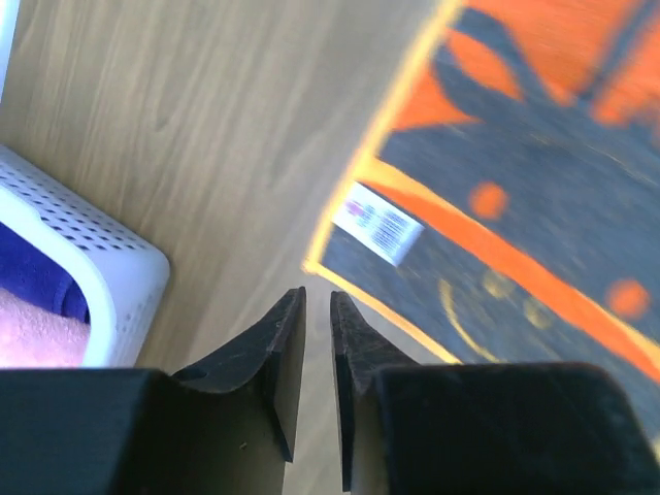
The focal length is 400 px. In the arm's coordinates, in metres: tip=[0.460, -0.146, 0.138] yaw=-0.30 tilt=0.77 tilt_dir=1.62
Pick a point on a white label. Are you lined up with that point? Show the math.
White label: at (365, 216)
Where the gripper would land if it went straight down: (380, 247)
Gap right in the image: about -0.009 m
Gap up in the image: about 0.019 m
Image right, in the arm's axes = (cos(yaw), sin(yaw)) = (cos(-0.30), sin(-0.30)) = (0.955, -0.296)
Image up, in the arm's axes = (-sin(yaw), cos(yaw)) = (0.296, 0.955)
Move = gap right * image right + gap up * image up = -0.009 * (0.955, -0.296) + 0.019 * (0.296, 0.955) = (-0.003, 0.021) m
Goal = tip + move = (0.460, -0.146) + (-0.003, 0.021) = (0.457, -0.125) m
Distance to move = sqrt((-0.003)^2 + 0.021^2) = 0.021 m
Lined up (within 0.02 m)? 0.021 >= 0.02, so no
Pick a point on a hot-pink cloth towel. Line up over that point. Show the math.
Hot-pink cloth towel: at (37, 337)
Where the gripper would land if it went straight down: (380, 247)
Gap right in the image: about -0.217 m
Gap up in the image: about -0.059 m
Image right, in the arm's axes = (cos(yaw), sin(yaw)) = (cos(-0.30), sin(-0.30)) = (0.955, -0.296)
Image up, in the arm's axes = (-sin(yaw), cos(yaw)) = (0.296, 0.955)
Move = gap right * image right + gap up * image up = -0.217 * (0.955, -0.296) + (-0.059) * (0.296, 0.955) = (-0.225, 0.008) m
Goal = tip + move = (0.460, -0.146) + (-0.225, 0.008) = (0.235, -0.138) m
Distance to move = sqrt((-0.225)^2 + 0.008^2) = 0.225 m
Already lined up (within 0.02 m)? 0.225 >= 0.02, so no
